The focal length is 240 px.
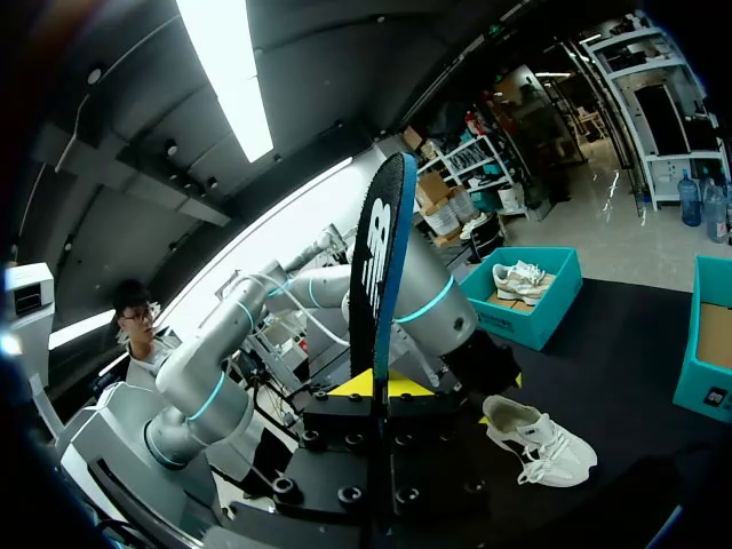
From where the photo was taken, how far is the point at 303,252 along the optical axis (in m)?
1.63

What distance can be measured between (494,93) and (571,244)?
238.6 centimetres

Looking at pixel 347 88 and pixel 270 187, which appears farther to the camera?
pixel 270 187

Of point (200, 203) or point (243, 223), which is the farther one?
point (243, 223)

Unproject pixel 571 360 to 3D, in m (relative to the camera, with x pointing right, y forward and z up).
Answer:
(0.464, 0.431, -0.195)

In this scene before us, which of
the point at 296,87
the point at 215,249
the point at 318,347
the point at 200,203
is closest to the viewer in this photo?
the point at 318,347

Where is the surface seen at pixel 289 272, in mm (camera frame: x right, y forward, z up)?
(-615, 1524, 59)

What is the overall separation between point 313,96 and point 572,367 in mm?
4161

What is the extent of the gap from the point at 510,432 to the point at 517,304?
0.51 metres

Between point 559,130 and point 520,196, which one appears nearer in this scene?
point 520,196

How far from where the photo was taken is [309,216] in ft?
14.65

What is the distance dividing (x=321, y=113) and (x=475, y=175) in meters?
2.90

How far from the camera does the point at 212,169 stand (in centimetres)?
270.6

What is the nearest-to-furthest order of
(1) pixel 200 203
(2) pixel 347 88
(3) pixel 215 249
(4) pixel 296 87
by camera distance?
(4) pixel 296 87
(1) pixel 200 203
(2) pixel 347 88
(3) pixel 215 249

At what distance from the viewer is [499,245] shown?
1737mm

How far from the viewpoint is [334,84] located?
8.973ft

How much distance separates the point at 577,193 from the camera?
254.8cm

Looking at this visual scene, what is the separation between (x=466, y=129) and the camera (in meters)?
2.84

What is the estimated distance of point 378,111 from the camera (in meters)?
4.08

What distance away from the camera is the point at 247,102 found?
43.45 inches

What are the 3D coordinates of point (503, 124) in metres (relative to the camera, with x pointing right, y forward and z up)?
(1.670, 2.464, 2.162)

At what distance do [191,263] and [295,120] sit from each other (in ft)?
11.24

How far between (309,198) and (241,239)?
1583 millimetres
